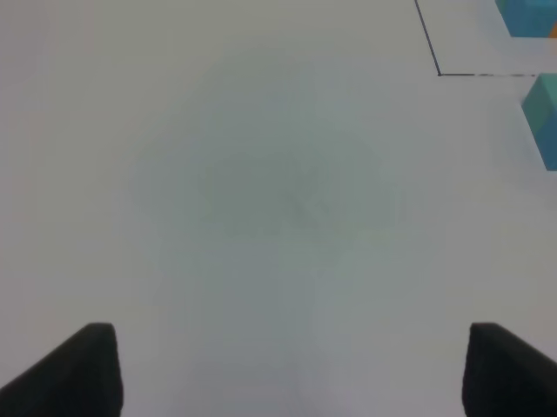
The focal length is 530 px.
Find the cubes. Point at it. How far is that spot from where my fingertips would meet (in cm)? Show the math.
Where the fingertips would meet: at (297, 340), depth ≈ 12.4 cm
Cubes: at (544, 117), depth ≈ 47.6 cm
Ahead = object depth - fingertip depth = 47.6 - 12.4 = 35.2 cm
Right of the fingertips ≈ 23.0 cm
Down from the fingertips ≈ -11.4 cm
Straight-line distance = √(ahead² + right² + down²) = √(35.2² + 23.0² + (-11.4)²) = 43.6 cm
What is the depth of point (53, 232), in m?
0.39
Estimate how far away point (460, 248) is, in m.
0.41
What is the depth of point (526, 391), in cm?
9.7
